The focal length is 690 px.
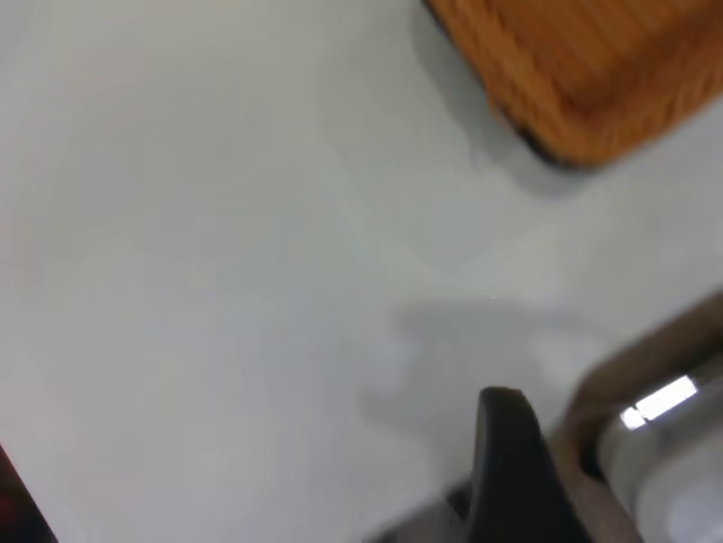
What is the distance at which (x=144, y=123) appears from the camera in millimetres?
599

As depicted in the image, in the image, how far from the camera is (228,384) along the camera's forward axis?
0.580m

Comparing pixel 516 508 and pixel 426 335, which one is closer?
pixel 516 508

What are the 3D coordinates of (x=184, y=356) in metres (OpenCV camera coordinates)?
(-0.156, 0.065, 0.587)

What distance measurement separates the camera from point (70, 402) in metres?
0.602

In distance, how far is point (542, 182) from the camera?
545mm

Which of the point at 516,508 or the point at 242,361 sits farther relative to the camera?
the point at 242,361

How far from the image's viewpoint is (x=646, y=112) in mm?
428

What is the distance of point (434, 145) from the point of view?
0.559 meters

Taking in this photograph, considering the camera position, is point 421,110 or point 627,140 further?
point 421,110

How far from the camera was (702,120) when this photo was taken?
0.529 metres

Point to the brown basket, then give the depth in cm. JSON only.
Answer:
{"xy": [588, 69], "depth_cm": 53.0}

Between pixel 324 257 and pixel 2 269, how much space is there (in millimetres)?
290

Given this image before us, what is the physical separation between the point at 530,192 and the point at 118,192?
0.348 metres

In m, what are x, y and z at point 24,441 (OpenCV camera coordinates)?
(-0.300, 0.141, 0.608)

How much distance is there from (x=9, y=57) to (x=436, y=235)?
1.353ft

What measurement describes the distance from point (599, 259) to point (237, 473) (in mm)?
339

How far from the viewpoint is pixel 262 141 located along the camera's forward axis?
1.910 feet
